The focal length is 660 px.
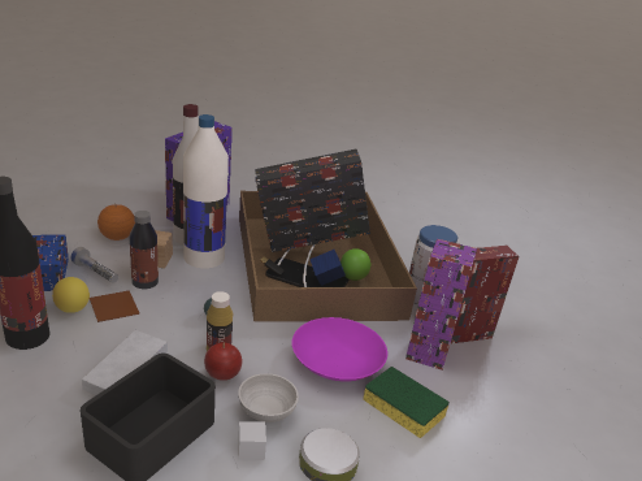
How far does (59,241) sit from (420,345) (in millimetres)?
728

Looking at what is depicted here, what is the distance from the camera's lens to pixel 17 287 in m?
1.012

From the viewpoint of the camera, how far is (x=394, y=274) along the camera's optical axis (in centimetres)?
136.0

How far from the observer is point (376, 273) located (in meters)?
1.407

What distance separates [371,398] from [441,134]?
4.272ft

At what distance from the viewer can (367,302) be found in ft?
4.065

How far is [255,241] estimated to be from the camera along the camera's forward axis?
4.821ft

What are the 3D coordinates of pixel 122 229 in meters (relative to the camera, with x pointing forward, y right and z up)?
(1.378, -0.425, 0.024)

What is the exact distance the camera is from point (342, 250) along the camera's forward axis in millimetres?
1476

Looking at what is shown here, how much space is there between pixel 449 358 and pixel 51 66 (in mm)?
1957

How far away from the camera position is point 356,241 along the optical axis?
1.518 metres

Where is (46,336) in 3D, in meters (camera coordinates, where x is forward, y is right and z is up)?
(1.096, -0.479, -0.166)

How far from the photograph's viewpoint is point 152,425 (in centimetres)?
96.1

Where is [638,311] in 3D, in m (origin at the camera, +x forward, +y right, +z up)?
(1.399, 0.636, -0.145)

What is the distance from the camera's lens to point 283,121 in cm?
215.1

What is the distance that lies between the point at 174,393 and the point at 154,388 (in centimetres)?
3.5
